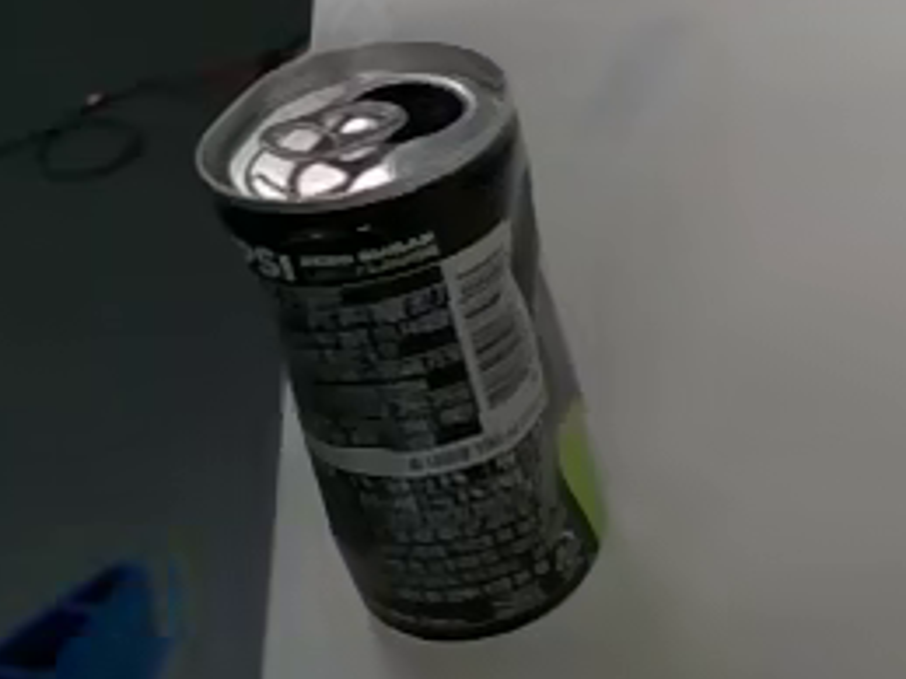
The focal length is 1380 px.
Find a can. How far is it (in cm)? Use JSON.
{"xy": [421, 351], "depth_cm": 22.0}
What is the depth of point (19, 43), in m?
2.584
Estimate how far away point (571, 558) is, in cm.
26.2
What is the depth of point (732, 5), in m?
0.479
